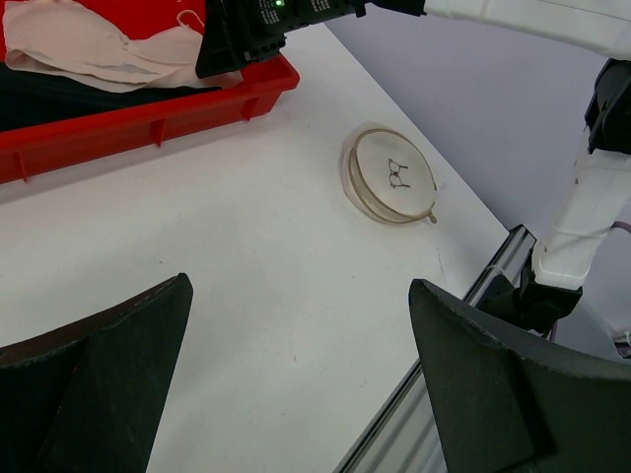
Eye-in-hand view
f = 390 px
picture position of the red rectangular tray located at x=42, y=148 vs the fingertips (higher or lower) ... Higher.
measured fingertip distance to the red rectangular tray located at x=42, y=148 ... 34 centimetres.
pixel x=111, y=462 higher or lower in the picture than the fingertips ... Lower.
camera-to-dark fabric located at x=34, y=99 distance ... 39 centimetres.
